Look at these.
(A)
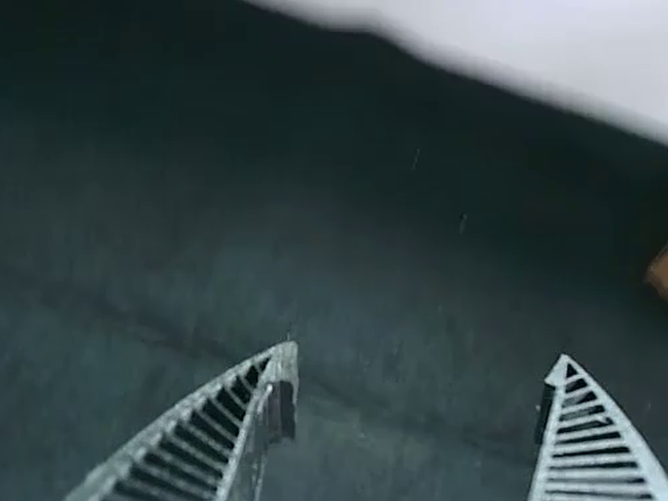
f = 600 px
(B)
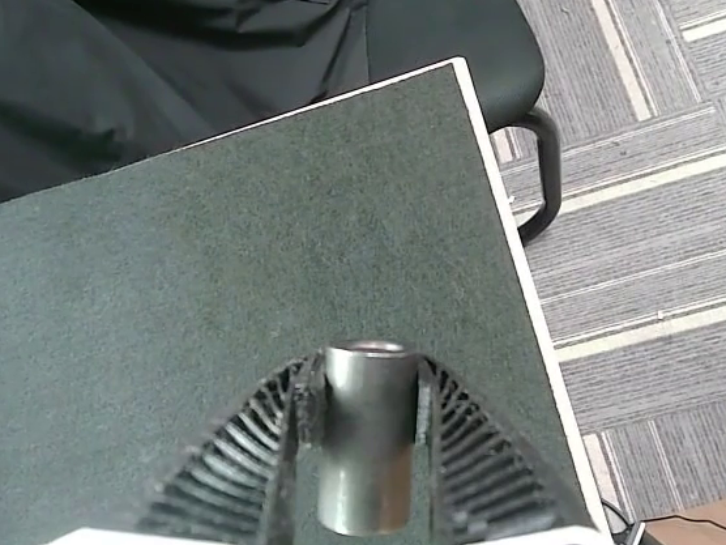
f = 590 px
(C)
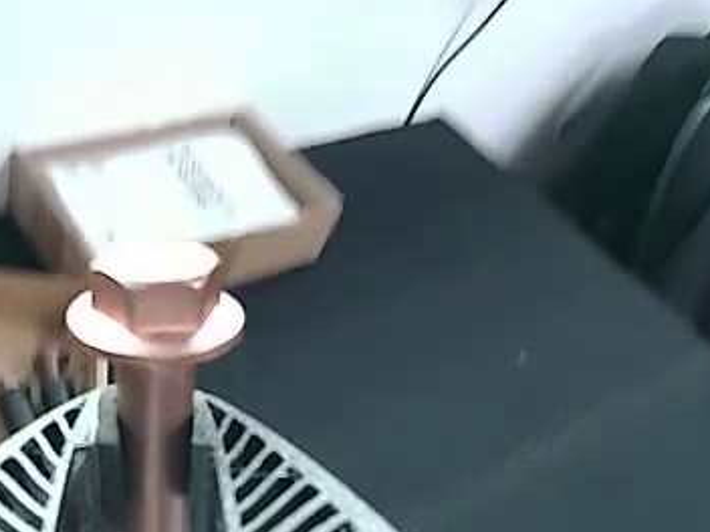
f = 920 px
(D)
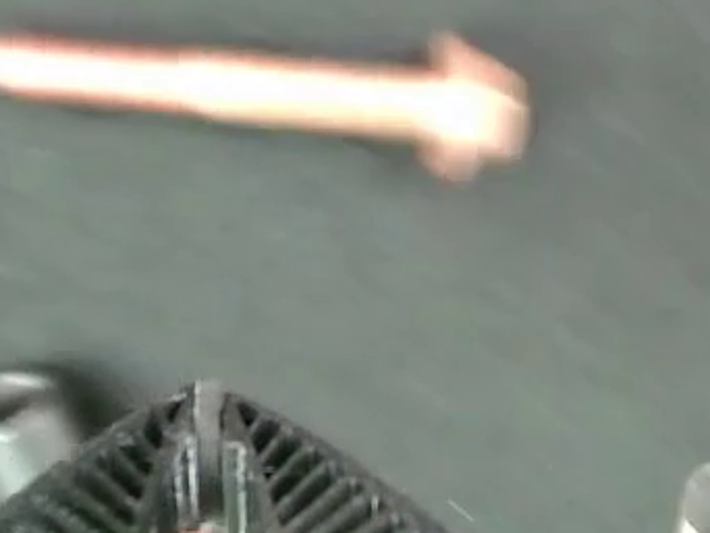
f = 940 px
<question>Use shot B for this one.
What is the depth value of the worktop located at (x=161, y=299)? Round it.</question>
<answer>About 29 cm.</answer>
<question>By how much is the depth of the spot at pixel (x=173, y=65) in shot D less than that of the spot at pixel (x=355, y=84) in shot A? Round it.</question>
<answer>23 cm.</answer>
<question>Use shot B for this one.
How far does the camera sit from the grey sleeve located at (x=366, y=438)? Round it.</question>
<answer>About 12 cm.</answer>
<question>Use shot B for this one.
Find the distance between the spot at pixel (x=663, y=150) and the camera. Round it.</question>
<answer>About 88 cm.</answer>
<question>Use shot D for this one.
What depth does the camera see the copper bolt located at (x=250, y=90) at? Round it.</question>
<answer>About 14 cm.</answer>
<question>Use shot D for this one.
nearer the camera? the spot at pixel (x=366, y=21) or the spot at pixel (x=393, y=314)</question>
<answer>The spot at pixel (x=366, y=21).</answer>
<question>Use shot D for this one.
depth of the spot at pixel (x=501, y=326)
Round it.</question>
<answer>About 19 cm.</answer>
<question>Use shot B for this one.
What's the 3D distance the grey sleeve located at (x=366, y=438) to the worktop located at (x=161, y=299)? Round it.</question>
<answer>About 19 cm.</answer>
